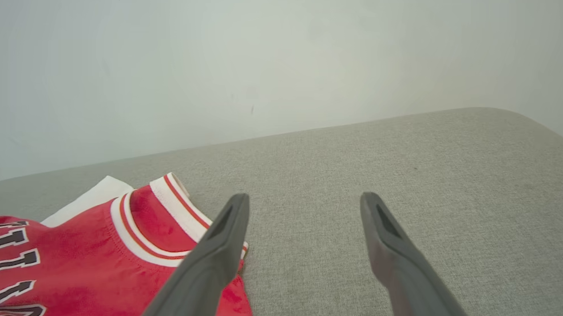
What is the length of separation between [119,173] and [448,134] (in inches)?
17.44

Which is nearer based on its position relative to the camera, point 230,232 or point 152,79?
point 230,232

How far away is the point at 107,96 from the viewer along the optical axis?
23.47 inches

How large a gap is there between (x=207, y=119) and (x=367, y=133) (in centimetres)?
34.9

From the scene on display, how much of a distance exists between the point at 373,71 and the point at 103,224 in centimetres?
47.8

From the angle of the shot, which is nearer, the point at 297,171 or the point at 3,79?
the point at 297,171

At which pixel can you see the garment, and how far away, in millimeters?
(63, 287), 205 millimeters

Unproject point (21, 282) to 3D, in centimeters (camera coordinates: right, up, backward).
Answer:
(-18.2, -8.7, -20.4)

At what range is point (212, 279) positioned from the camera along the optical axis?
0.076 metres

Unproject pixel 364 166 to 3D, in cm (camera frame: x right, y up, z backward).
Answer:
(9.1, -0.9, -29.8)

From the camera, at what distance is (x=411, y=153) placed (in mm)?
304

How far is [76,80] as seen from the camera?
58.6 cm

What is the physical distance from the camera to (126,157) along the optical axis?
65.7 centimetres

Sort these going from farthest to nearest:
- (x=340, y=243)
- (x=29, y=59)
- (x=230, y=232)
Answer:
(x=29, y=59) > (x=340, y=243) > (x=230, y=232)

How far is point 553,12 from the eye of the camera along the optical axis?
434 mm

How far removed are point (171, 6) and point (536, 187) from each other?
0.580 m

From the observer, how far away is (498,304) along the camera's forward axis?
15.1 centimetres

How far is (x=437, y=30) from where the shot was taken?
47.6 cm
